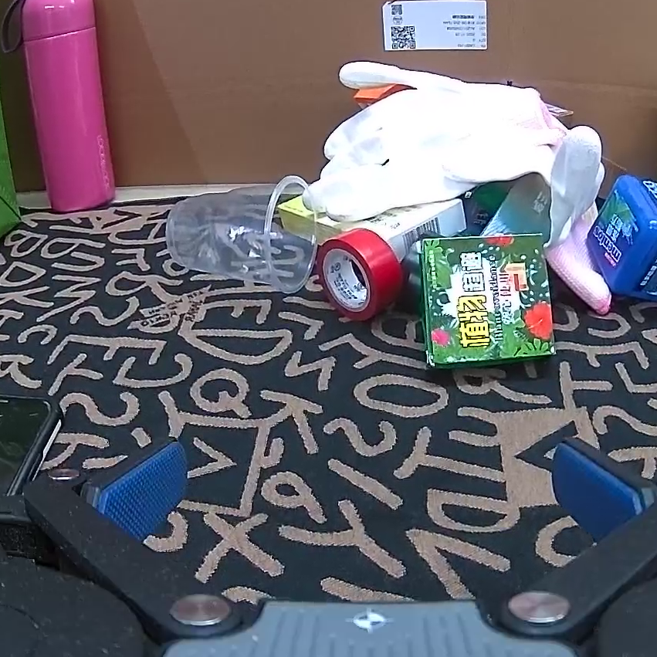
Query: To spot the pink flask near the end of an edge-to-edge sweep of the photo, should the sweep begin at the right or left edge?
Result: Right.
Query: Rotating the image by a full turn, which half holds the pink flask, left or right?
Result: Left.
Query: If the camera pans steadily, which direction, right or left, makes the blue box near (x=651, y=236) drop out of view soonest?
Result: Left.
